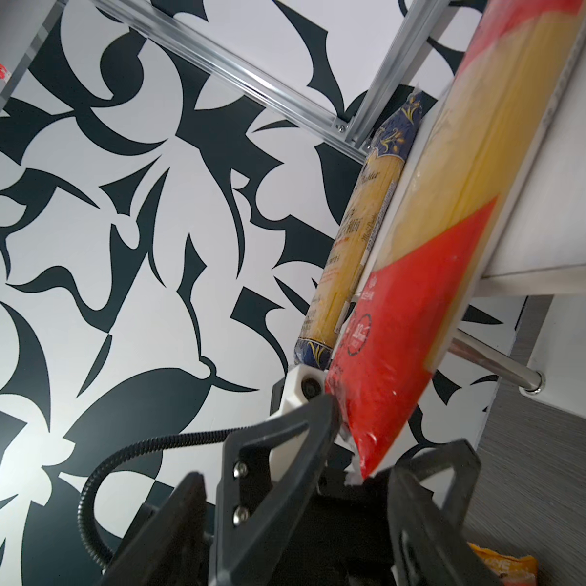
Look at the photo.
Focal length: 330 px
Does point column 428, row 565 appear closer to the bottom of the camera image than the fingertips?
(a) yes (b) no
(a)
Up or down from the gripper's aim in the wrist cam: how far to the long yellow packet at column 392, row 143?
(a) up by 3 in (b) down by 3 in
(a)
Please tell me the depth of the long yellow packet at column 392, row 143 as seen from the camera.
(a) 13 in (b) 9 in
(a)
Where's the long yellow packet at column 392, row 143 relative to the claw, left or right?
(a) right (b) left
(a)
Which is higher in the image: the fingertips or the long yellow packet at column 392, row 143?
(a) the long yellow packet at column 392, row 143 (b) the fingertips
(a)
